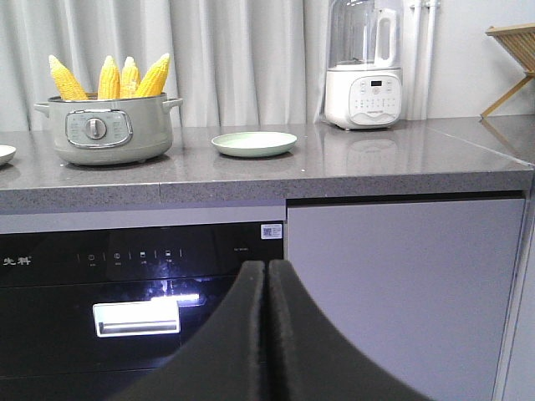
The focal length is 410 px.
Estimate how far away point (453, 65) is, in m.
1.325
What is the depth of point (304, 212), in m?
0.775
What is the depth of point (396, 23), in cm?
111.5
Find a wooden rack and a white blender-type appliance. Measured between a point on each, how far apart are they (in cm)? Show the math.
Wooden rack: pixel (510, 49), depth ~ 123.5 cm
White blender-type appliance: pixel (365, 67), depth ~ 113.7 cm
Difference in the image plane ~ 45.5 cm
Depth difference = 123.5 - 113.7 = 9.8 cm
Straight-line distance = sqrt(difference in the image plane**2 + depth difference**2) = sqrt(45.5**2 + 9.8**2) = 46.5 cm
